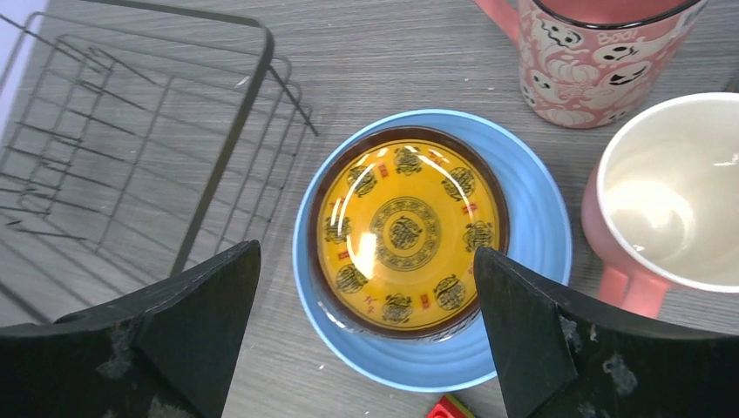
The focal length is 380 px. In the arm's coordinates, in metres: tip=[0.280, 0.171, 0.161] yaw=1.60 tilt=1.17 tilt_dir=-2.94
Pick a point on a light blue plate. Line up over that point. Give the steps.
Light blue plate: at (447, 366)
Spot straight below the gripper: (436, 277)
Error right in the image ≈ 0.006 m
Error up in the image ≈ -0.058 m
Image right, in the arm's axes = (cos(yaw), sin(yaw)) = (cos(1.60), sin(1.60)) = (-0.029, 1.000)
Image up, in the arm's axes = (-sin(yaw), cos(yaw)) = (-1.000, -0.029)
Move = error right * image right + error up * image up = 0.006 * (-0.029, 1.000) + (-0.058) * (-1.000, -0.029) = (0.058, 0.008) m
Goal = tip + move = (0.280, 0.171) + (0.058, 0.008) = (0.338, 0.179) m
Distance to move = sqrt(0.058^2 + 0.008^2) = 0.059 m
Lined up already (within 0.02 m)? 0.059 >= 0.02, so no
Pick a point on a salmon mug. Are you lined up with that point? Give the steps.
Salmon mug: at (661, 199)
Spot straight below the gripper: (436, 277)
Error right in the image ≈ 0.143 m
Error up in the image ≈ 0.046 m
Image right, in the arm's axes = (cos(yaw), sin(yaw)) = (cos(1.60), sin(1.60)) = (-0.029, 1.000)
Image up, in the arm's axes = (-sin(yaw), cos(yaw)) = (-1.000, -0.029)
Move = error right * image right + error up * image up = 0.143 * (-0.029, 1.000) + 0.046 * (-1.000, -0.029) = (-0.050, 0.142) m
Goal = tip + move = (0.280, 0.171) + (-0.050, 0.142) = (0.230, 0.313) m
Distance to move = sqrt((-0.050)^2 + 0.142^2) = 0.151 m
Lined up (within 0.02 m)? 0.151 >= 0.02, so no
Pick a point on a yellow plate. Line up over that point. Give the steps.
Yellow plate: at (409, 205)
Spot straight below the gripper: (436, 277)
Error right in the image ≈ -0.016 m
Error up in the image ≈ 0.054 m
Image right, in the arm's axes = (cos(yaw), sin(yaw)) = (cos(1.60), sin(1.60)) = (-0.029, 1.000)
Image up, in the arm's axes = (-sin(yaw), cos(yaw)) = (-1.000, -0.029)
Move = error right * image right + error up * image up = -0.016 * (-0.029, 1.000) + 0.054 * (-1.000, -0.029) = (-0.054, -0.018) m
Goal = tip + move = (0.280, 0.171) + (-0.054, -0.018) = (0.226, 0.153) m
Distance to move = sqrt((-0.054)^2 + (-0.018)^2) = 0.057 m
Lined up already (within 0.02 m)? 0.057 >= 0.02, so no
